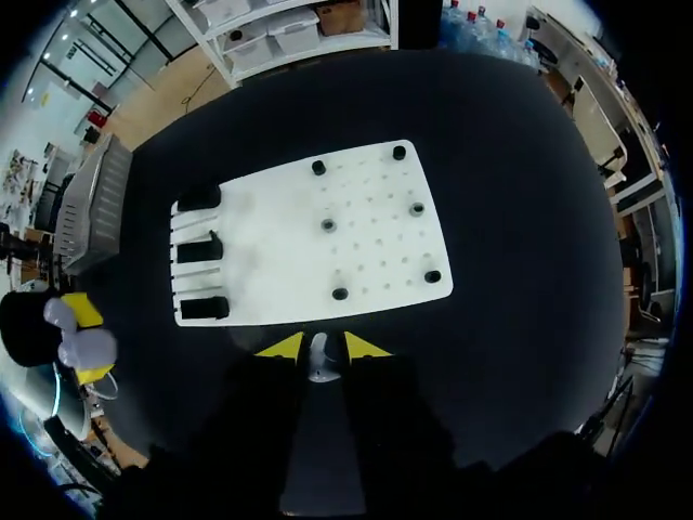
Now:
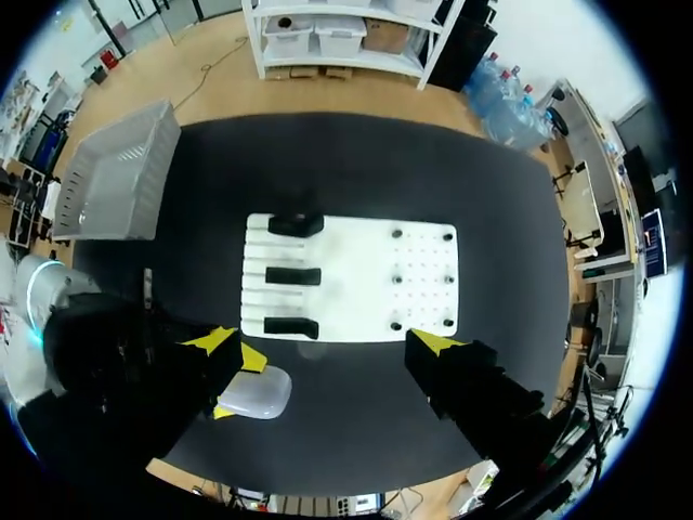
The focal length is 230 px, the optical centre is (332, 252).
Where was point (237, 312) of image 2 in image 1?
[171, 303]
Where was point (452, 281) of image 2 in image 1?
[420, 210]
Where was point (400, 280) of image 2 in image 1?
[336, 226]
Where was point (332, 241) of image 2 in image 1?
[245, 200]
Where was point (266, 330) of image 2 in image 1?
[183, 316]
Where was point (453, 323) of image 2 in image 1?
[440, 276]
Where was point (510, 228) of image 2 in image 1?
[501, 131]
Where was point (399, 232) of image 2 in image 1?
[319, 165]
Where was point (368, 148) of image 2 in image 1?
[283, 97]
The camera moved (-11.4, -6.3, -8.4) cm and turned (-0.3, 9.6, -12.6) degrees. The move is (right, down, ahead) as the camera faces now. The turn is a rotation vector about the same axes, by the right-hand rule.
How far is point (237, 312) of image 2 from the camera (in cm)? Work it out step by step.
In image 1: (171, 303)
Lens distortion: too large to triangulate
Depth ~ 27.6 cm
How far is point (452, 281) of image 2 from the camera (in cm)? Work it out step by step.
In image 1: (420, 210)
Lens distortion: too large to triangulate
Depth ~ 28.4 cm
